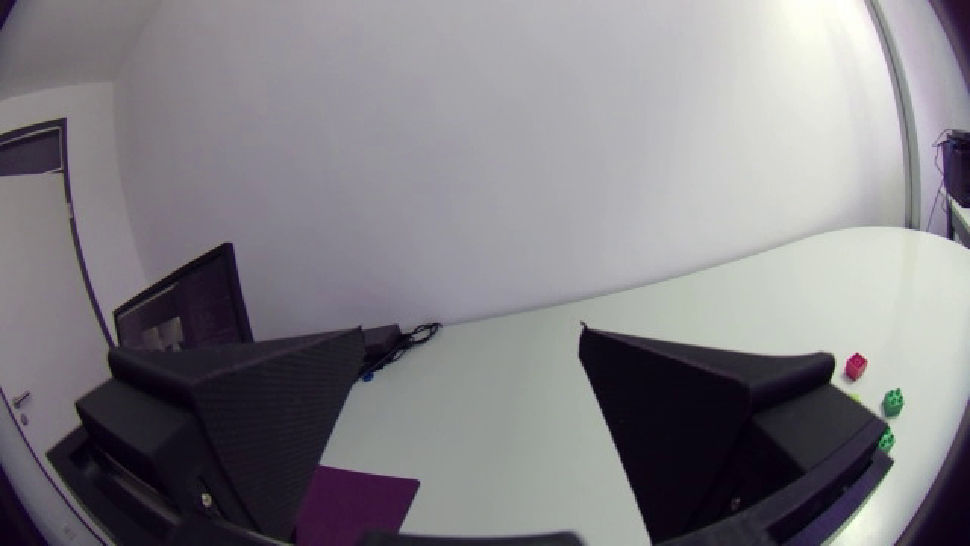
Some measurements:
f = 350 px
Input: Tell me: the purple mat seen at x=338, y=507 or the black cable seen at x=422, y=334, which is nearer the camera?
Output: purple mat
